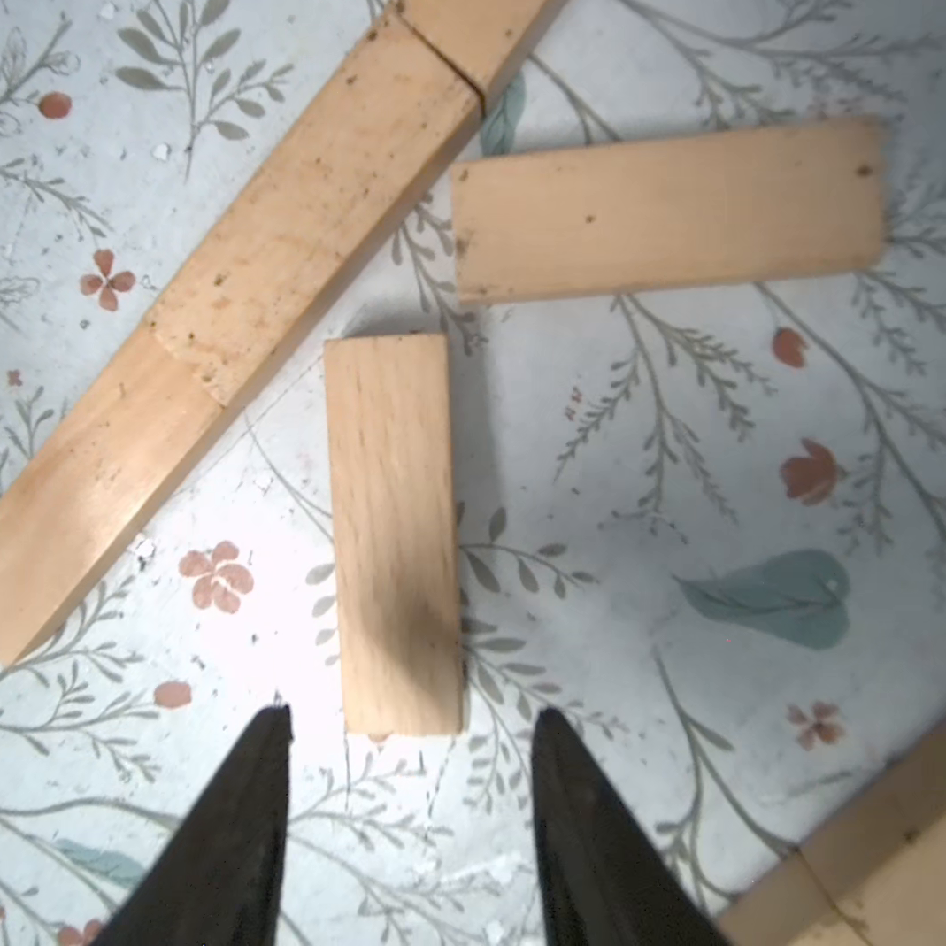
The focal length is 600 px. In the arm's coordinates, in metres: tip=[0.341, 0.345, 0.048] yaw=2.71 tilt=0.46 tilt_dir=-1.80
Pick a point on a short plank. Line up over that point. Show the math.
Short plank: at (390, 528)
Where the gripper would land: (429, 675)
Offset right in the picture ≈ -0.008 m
Offset up in the picture ≈ 0.027 m
Picture right, in the arm's axes = (cos(yaw), sin(yaw)) = (cos(2.71), sin(2.71)) = (-0.908, 0.418)
Picture up, in the arm's axes = (-sin(yaw), cos(yaw)) = (-0.418, -0.908)
Move = offset right × picture right + offset up × picture up = -0.008 × (-0.908, 0.418) + 0.027 × (-0.418, -0.908) = (-0.004, -0.028) m
Target = tip + move = (0.341, 0.345) + (-0.004, -0.028) = (0.337, 0.317) m
Length of the move = √((-0.004)² + (-0.028)²) = 0.028 m
Lined up before moving (within 0.02 m)? 0.028 ≥ 0.02, so no
